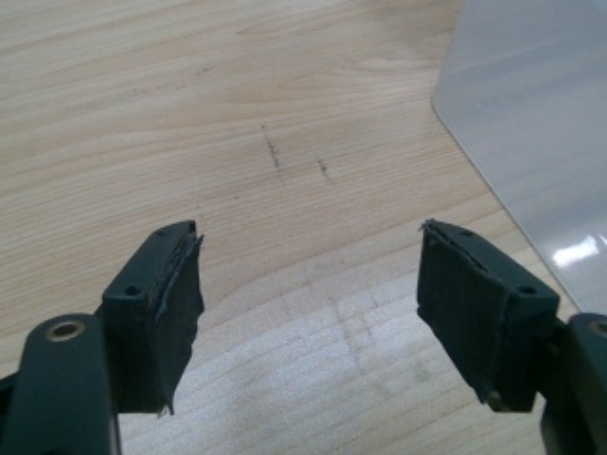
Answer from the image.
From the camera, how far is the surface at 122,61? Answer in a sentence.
From the lens, the surface at 122,61 is about 28.4 centimeters away.
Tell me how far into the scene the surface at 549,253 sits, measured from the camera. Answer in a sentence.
The picture puts the surface at 549,253 at a depth of 22.7 centimeters.
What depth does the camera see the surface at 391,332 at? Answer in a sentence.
The surface at 391,332 is at a depth of 18.8 centimeters.
